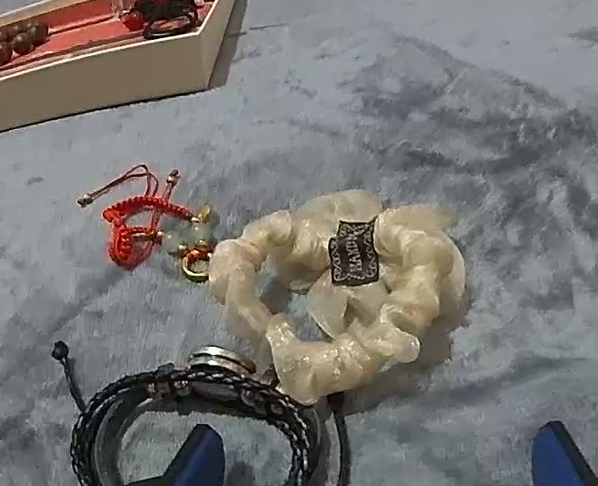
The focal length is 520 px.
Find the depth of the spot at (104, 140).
10.2 inches

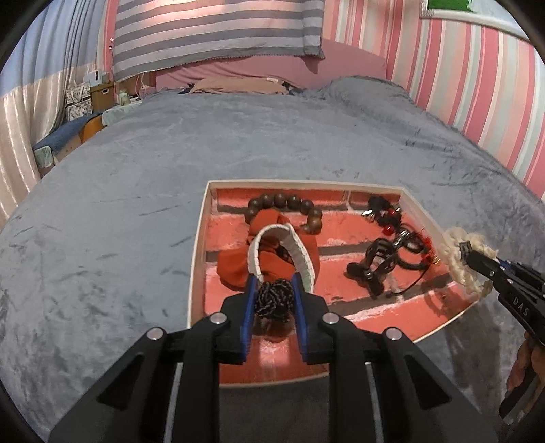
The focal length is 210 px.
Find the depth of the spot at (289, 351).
5.9 inches

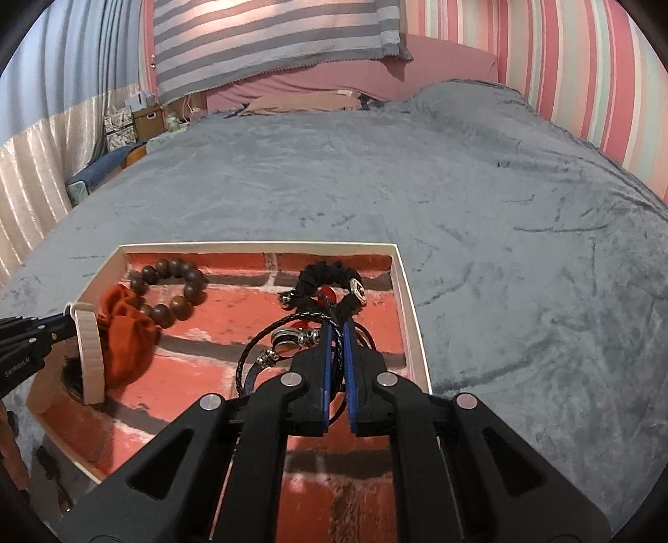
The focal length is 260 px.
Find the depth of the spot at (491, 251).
10.9 inches

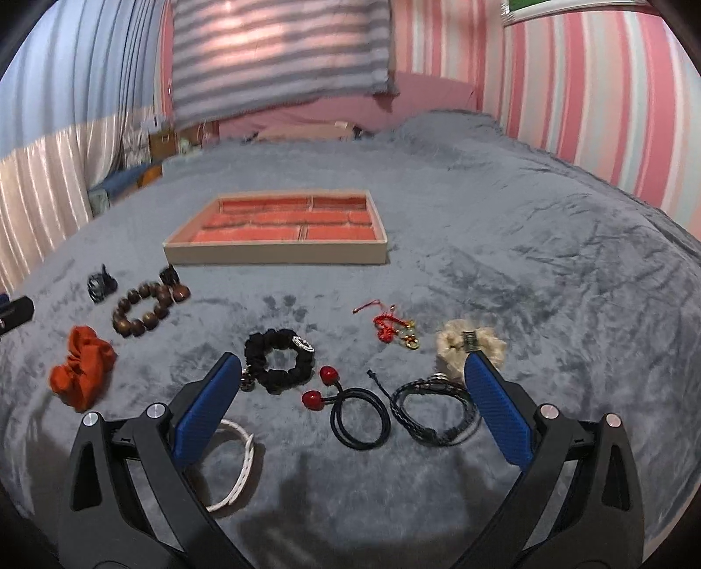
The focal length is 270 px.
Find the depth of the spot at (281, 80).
60.2 inches

